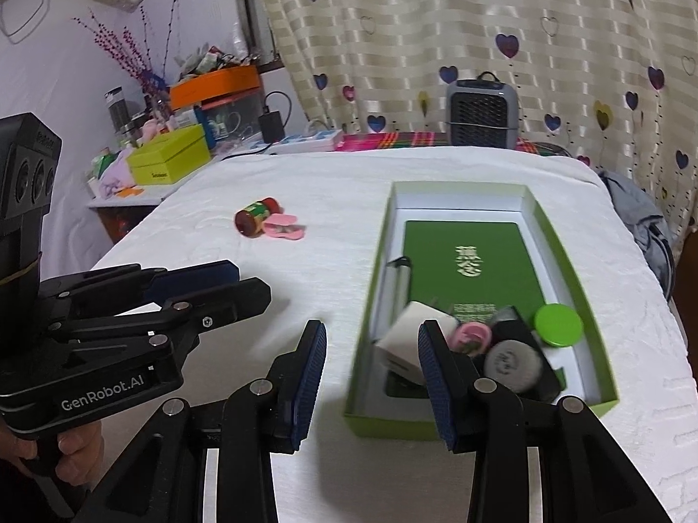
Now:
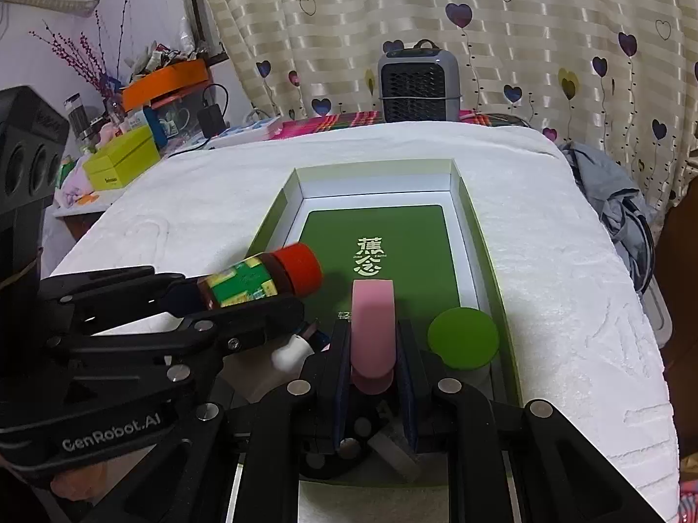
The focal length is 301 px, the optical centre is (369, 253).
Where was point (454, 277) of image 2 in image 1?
[536, 279]
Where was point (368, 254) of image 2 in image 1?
[467, 259]
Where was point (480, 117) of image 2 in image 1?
[528, 145]
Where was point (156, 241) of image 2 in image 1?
[237, 236]
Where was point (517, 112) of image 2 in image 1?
[555, 140]
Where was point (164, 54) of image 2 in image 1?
[219, 57]
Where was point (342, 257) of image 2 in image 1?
[445, 260]
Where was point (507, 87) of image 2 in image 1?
[547, 116]
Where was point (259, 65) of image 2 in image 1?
[316, 77]
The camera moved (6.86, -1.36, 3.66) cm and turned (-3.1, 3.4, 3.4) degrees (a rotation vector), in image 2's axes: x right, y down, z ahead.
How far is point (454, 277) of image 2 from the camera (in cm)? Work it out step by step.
Same point in image 1: (536, 279)
Lens distortion: too large to triangulate
Depth ≈ 19.1 cm
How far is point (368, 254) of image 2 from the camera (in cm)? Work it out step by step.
Same point in image 1: (467, 259)
Lens distortion: small
Corrected for the turn = (467, 259) rotated by (3.1, -3.4, -3.4) degrees = (447, 238)
Disparity in x = 447 - 368 = 79 px
Pixels from centre = 447 - 369 = 78 px
Depth = (focal length × move right - pixels from centre × move ahead) / disparity = (301 × 6.86 - 78 × 3.66) / 79 = (2064.86 - 285.48) / 79 = 1779.38 / 79 = 22.5 cm
